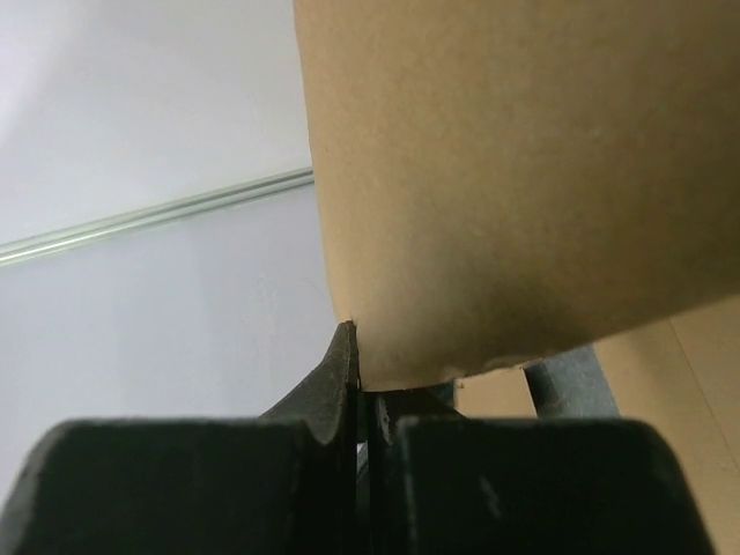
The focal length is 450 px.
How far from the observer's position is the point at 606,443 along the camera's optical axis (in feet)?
0.11

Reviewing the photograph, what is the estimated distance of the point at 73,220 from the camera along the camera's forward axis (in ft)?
2.87

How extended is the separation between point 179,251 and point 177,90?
345 millimetres

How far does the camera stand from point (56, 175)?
74.3 centimetres

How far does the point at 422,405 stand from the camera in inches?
3.27

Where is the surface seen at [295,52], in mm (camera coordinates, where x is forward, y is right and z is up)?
(647, -105, 325)

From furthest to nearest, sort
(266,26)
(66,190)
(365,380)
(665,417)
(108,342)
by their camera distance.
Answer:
(108,342), (66,190), (266,26), (665,417), (365,380)

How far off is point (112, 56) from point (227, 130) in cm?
21.4

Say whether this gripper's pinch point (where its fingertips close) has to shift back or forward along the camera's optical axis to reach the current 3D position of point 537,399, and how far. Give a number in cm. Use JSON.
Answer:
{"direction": "forward", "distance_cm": 29.9}

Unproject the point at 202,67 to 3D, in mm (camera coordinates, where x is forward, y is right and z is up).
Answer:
(627, -231, 294)

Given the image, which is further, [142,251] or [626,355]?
[142,251]

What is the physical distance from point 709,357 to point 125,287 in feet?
3.01

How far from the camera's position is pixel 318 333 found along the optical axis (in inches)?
33.88

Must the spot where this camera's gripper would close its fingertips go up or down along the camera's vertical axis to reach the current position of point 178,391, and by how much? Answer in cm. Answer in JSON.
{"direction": "down", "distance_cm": 18.9}

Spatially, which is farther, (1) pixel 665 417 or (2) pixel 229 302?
(2) pixel 229 302

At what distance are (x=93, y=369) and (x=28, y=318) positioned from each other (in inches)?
6.69

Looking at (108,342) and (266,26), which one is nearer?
(266,26)

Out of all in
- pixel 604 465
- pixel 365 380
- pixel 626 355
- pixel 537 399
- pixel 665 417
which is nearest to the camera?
pixel 604 465

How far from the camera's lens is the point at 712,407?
246mm

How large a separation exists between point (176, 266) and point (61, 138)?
300mm

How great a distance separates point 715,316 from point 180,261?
2.837ft

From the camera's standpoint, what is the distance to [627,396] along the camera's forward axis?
310mm

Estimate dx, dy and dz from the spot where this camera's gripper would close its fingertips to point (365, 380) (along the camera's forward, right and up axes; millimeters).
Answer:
(-52, 2, -4)

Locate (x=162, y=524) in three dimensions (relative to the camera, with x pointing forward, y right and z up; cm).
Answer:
(2.9, -1.4, -1.6)

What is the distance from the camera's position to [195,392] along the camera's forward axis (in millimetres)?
824

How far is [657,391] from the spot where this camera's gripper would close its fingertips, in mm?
234

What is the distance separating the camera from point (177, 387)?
2.710 ft
